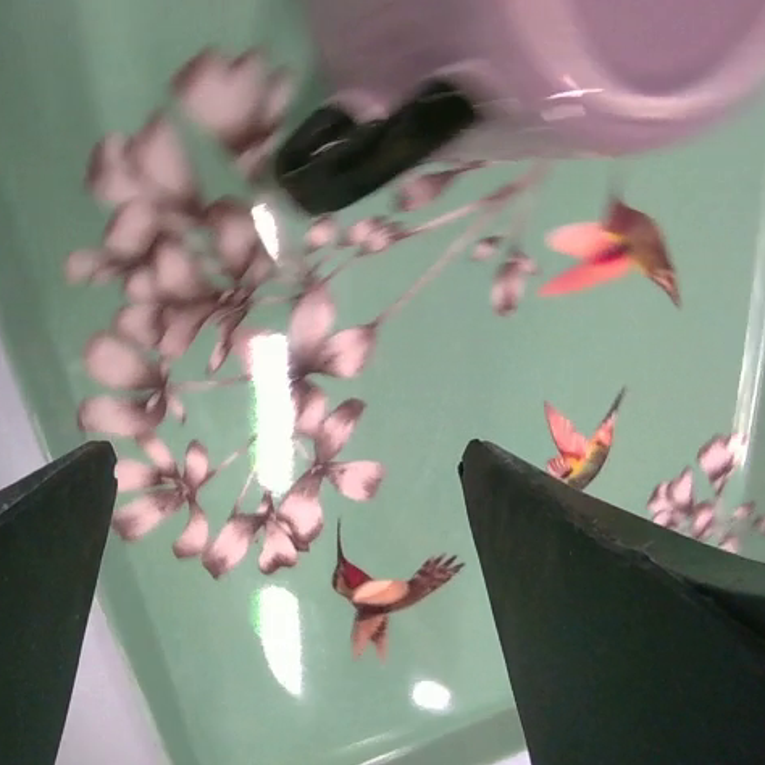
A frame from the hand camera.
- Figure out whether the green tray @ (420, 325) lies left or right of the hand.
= right
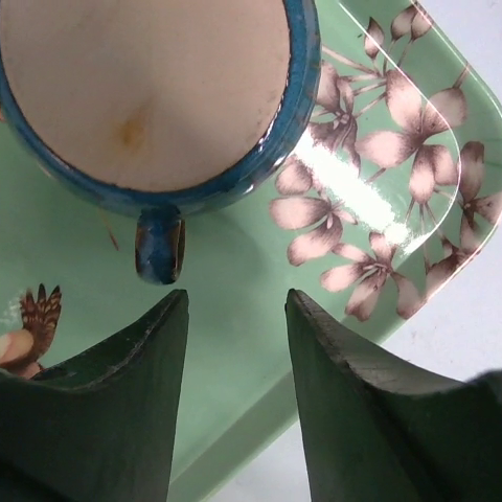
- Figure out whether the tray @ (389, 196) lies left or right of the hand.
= right
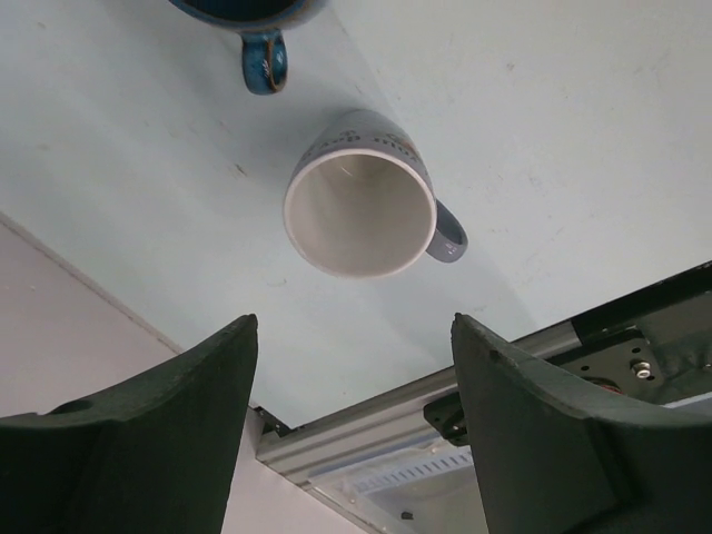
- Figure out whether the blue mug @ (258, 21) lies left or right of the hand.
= left
